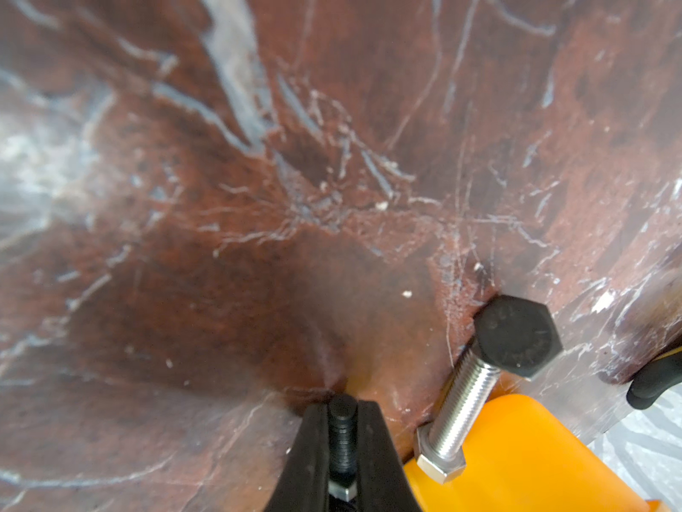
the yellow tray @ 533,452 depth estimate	13.0 centimeters
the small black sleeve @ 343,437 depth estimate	8.9 centimeters
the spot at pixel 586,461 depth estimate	12.6 centimeters
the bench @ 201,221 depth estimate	5.1 centimeters
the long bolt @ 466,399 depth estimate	11.6 centimeters
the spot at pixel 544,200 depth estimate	8.6 centimeters
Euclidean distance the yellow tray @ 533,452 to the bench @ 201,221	16.3 centimeters
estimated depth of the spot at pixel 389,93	5.2 centimeters
